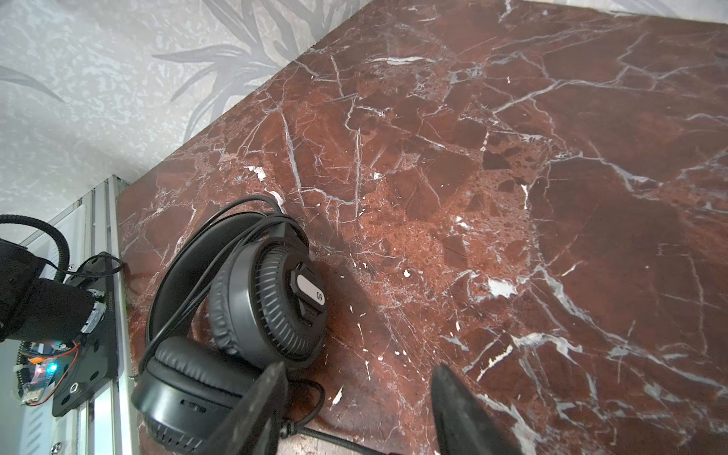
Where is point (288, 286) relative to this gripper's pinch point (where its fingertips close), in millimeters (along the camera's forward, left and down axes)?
(89, 46, -12)

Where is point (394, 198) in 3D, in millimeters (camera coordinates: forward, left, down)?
(289, -45, -32)

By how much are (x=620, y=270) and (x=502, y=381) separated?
0.121 m

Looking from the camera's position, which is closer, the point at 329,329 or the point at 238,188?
the point at 329,329

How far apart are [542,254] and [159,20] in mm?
661

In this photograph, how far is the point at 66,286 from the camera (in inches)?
11.88

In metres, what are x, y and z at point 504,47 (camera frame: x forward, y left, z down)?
(0.357, -0.209, -0.238)

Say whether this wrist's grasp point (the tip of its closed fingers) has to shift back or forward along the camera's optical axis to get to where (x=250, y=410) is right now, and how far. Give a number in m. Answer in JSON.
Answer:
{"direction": "back", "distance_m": 0.024}

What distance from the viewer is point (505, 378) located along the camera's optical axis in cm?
18.4

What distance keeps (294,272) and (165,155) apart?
21.98 inches

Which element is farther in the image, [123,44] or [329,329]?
[123,44]

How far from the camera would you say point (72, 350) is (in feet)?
0.985

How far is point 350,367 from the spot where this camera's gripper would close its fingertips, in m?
0.137

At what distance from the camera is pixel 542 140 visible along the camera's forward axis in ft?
0.880

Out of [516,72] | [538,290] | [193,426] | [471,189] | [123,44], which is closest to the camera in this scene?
[193,426]

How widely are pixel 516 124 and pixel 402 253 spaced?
19.2 cm

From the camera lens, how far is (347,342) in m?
0.229

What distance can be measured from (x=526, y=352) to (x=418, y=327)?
0.079 meters

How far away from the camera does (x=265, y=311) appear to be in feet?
0.548

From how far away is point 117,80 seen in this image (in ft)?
1.509

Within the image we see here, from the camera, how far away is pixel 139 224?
1.365 ft

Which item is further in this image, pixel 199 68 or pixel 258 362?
pixel 199 68

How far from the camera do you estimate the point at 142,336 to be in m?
0.303

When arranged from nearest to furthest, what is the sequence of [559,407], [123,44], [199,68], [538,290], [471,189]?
[559,407] < [538,290] < [471,189] < [123,44] < [199,68]

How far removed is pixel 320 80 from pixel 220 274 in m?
0.397

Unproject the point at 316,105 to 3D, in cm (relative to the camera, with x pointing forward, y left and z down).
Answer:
(42.7, 6.4, -19.2)

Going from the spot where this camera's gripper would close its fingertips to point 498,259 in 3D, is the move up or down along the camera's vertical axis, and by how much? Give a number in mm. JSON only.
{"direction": "up", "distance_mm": 25}
